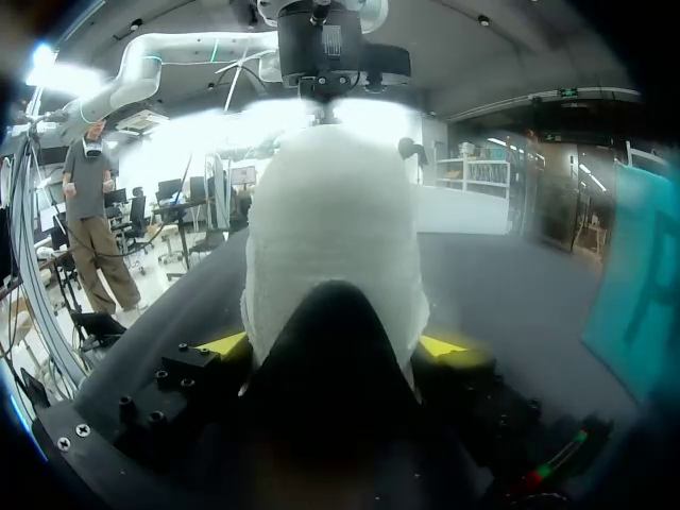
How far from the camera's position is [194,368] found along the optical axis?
0.210ft

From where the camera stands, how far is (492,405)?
4.7 cm

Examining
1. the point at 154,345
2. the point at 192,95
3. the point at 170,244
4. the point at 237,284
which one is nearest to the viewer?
the point at 154,345

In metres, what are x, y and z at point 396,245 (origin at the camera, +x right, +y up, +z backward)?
(0.024, 0.004, -0.081)

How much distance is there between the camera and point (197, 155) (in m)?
3.507

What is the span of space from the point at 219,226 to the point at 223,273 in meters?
2.051

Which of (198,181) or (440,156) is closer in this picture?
(198,181)

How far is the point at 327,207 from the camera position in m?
0.074

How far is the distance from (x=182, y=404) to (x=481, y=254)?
0.403 m

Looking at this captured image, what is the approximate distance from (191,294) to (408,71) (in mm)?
290

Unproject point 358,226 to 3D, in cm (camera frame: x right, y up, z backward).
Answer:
(0.9, 1.1, -7.5)

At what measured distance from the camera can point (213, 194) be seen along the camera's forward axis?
1941mm

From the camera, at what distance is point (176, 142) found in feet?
11.247

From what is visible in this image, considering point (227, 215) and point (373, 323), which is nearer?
point (373, 323)

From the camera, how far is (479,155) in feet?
10.026

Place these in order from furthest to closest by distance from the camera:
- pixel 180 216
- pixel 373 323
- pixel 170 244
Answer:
pixel 170 244, pixel 180 216, pixel 373 323

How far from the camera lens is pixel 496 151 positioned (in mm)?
2521

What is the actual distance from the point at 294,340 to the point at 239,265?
9.21 inches

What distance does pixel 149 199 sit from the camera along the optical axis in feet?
11.223

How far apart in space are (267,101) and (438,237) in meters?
4.681

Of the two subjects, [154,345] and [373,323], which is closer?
[373,323]

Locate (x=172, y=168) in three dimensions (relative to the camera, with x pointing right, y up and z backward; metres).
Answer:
(-3.385, 1.896, -3.577)

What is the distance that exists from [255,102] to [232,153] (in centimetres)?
304.3
